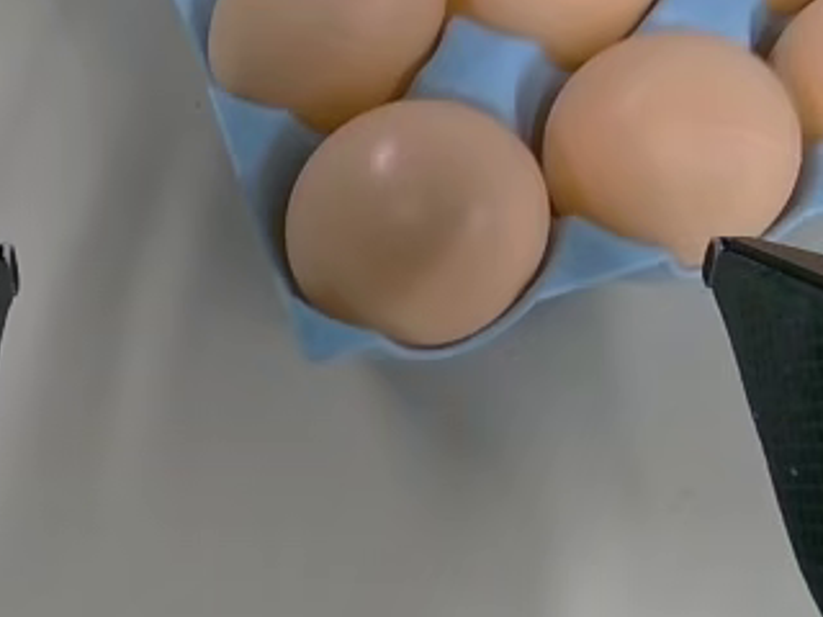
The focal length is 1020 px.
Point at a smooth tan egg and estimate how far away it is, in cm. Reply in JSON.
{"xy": [417, 222], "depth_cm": 10.9}
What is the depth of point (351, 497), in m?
0.121
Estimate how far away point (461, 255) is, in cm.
10.8
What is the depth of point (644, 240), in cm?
11.2
